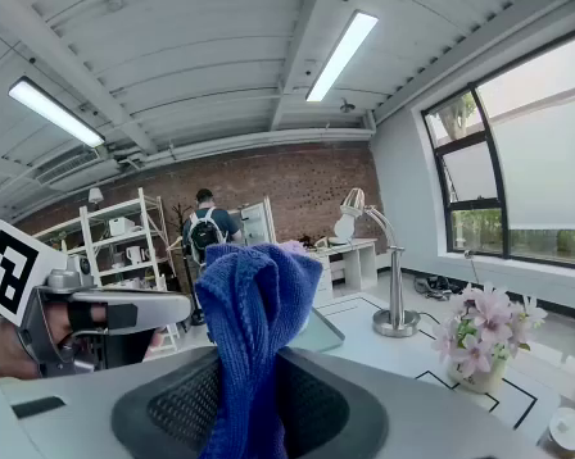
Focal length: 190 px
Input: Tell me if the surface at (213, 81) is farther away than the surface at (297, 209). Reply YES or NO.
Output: NO
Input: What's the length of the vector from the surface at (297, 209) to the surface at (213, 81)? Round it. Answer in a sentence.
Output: That's roughly 2.2 meters.
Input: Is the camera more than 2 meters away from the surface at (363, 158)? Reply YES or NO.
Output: YES
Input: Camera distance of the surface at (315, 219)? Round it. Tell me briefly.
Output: Maybe 3.4 meters.
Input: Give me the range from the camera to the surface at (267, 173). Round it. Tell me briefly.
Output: About 3.2 meters.
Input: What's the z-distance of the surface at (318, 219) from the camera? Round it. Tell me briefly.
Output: 3.4 meters from the camera.
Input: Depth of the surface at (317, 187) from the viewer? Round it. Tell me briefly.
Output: Close to 3.4 meters.
